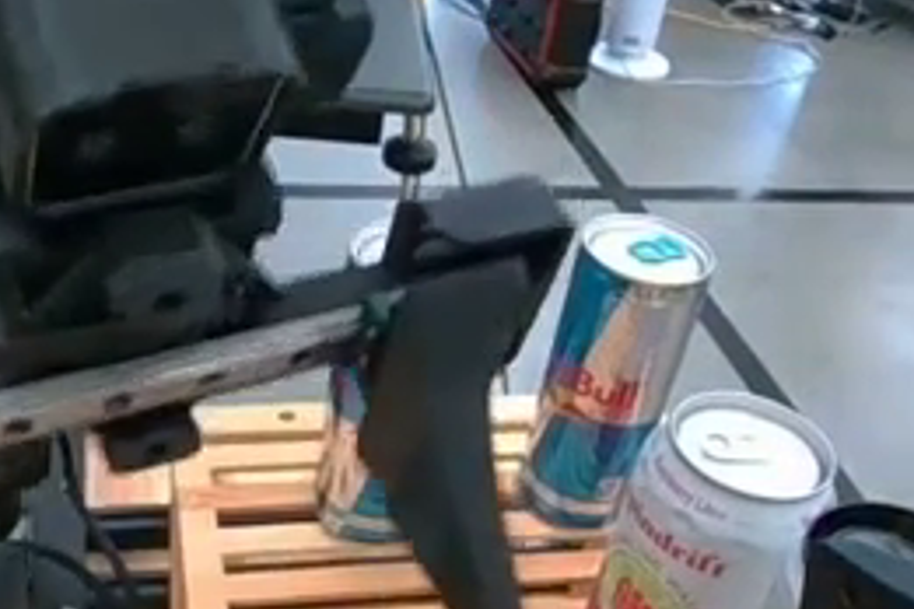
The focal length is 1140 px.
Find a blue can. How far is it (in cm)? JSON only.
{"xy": [646, 260], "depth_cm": 44.4}
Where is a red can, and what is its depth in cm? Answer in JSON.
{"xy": [730, 484], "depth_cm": 36.2}
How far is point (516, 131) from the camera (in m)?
3.218
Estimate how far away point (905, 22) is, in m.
4.244
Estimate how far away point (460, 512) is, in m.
0.213
